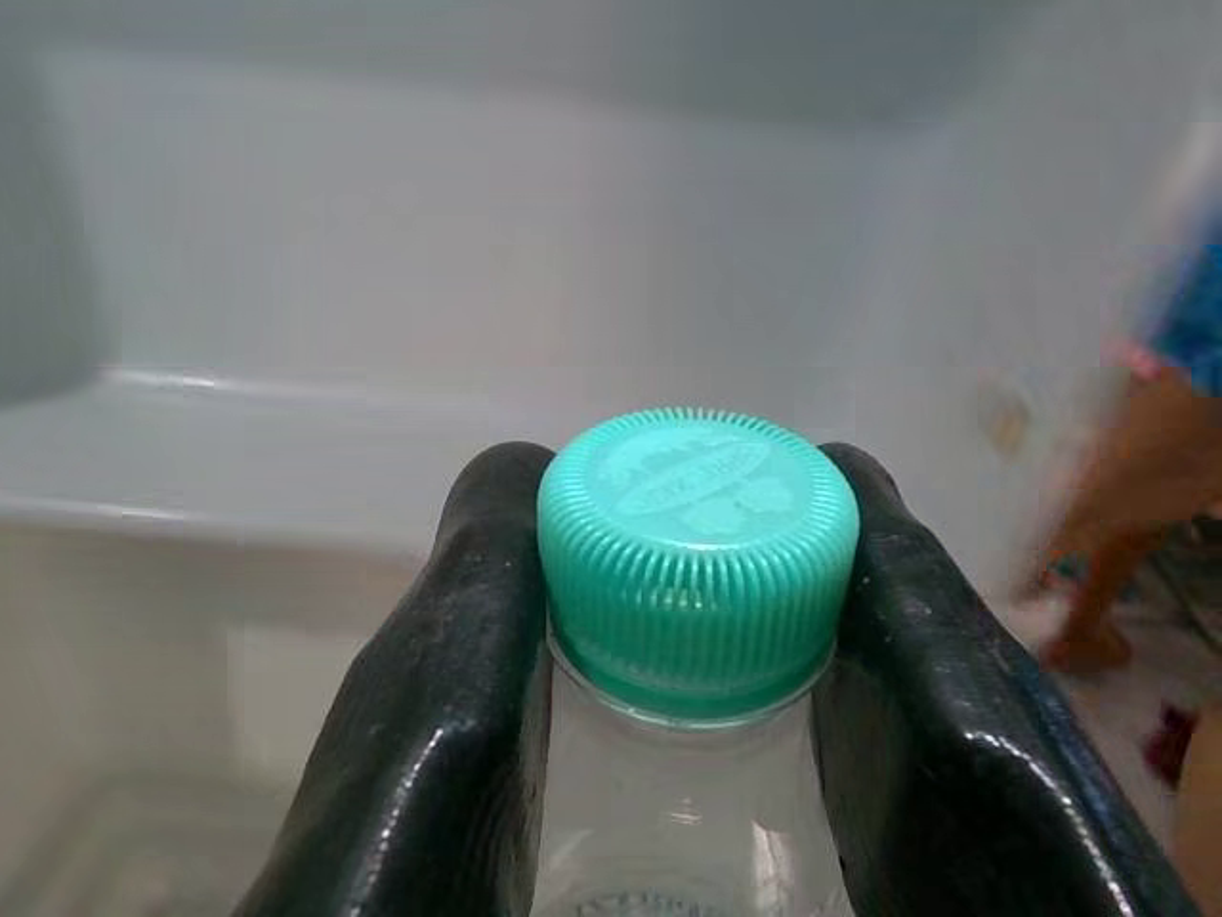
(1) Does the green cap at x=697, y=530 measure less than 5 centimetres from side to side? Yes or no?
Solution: Yes.
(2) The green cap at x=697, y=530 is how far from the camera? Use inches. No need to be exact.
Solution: 3 inches.
